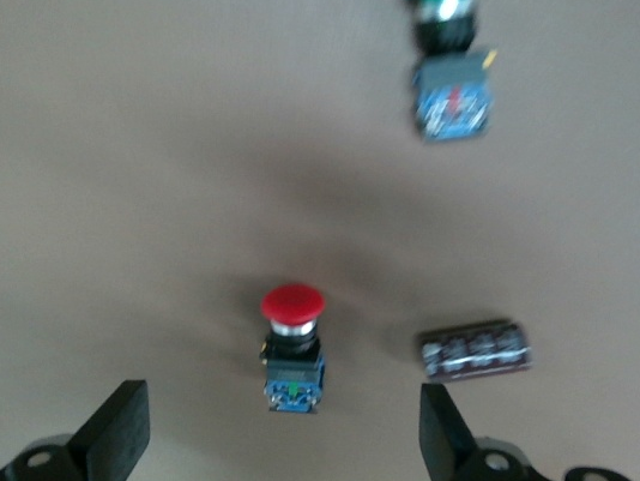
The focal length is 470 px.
**Question:** If someone who confuses left with right were asked to point at the object on the left here, which would they point at, the dark reddish-black cylinder at (x=475, y=348) or the red button at (x=294, y=348)?
**Answer:** the dark reddish-black cylinder

**Question:** In Hebrew reading order, which of the red button at (x=294, y=348) or the dark reddish-black cylinder at (x=475, y=348) would be read first?
**Answer:** the dark reddish-black cylinder

